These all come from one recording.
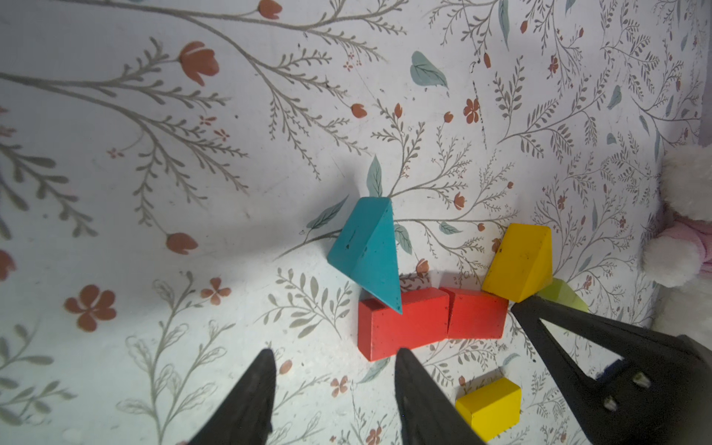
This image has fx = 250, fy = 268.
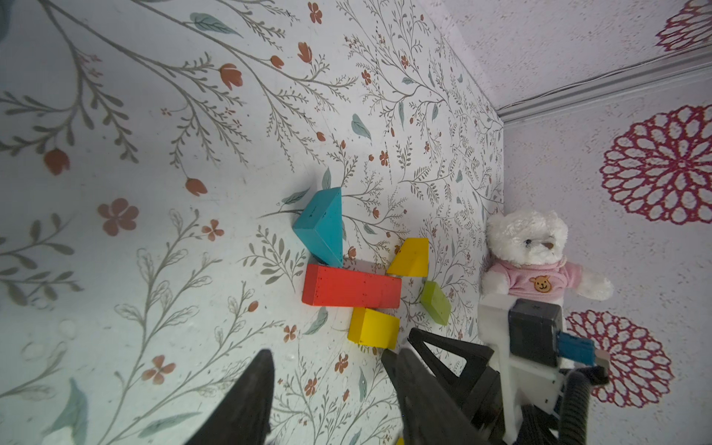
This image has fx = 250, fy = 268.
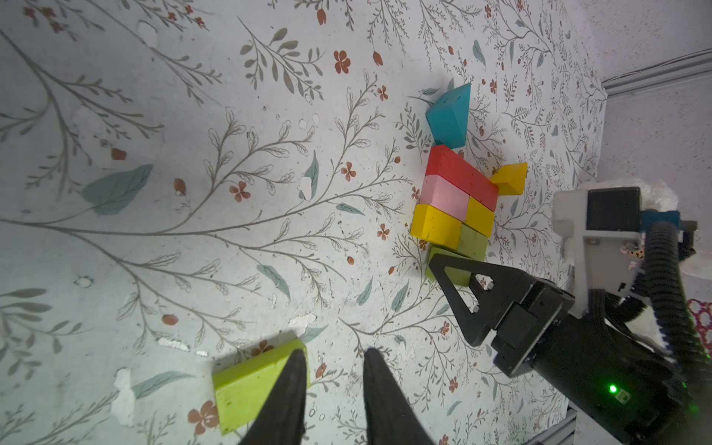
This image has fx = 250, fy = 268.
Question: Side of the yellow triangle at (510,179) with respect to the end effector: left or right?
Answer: right

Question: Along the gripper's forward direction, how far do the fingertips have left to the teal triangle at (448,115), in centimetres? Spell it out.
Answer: nineteen centimetres

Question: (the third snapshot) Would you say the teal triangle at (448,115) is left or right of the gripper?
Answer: right

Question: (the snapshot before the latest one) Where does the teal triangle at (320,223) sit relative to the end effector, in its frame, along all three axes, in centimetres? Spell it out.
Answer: left one centimetre / up one centimetre / forward nine centimetres

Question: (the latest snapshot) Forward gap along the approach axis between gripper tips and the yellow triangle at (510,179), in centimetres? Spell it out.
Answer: twenty-three centimetres

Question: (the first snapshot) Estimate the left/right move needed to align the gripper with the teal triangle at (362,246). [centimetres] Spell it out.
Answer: right one centimetre

